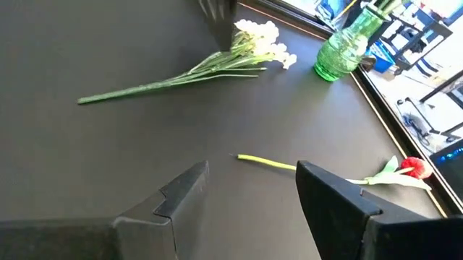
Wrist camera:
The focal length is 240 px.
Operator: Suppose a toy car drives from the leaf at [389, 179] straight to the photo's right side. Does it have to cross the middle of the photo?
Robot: no
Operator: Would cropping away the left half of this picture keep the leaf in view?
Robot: yes
